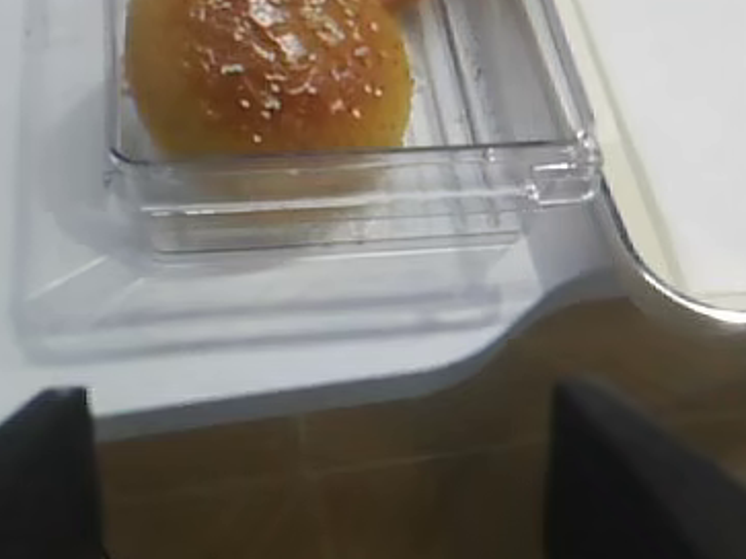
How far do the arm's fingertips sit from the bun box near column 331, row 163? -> 6.1 in.
